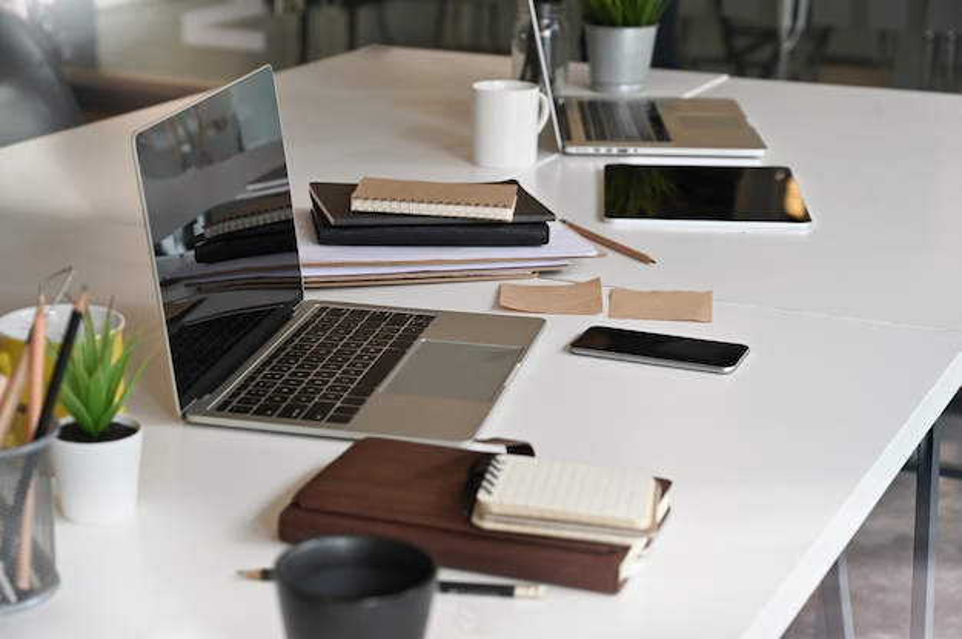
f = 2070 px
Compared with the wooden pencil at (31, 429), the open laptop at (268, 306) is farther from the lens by 0.38 m.
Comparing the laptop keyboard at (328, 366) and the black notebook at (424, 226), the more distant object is the black notebook.
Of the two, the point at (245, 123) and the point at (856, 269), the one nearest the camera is the point at (245, 123).
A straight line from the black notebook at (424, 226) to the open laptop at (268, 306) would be 0.23 m long.
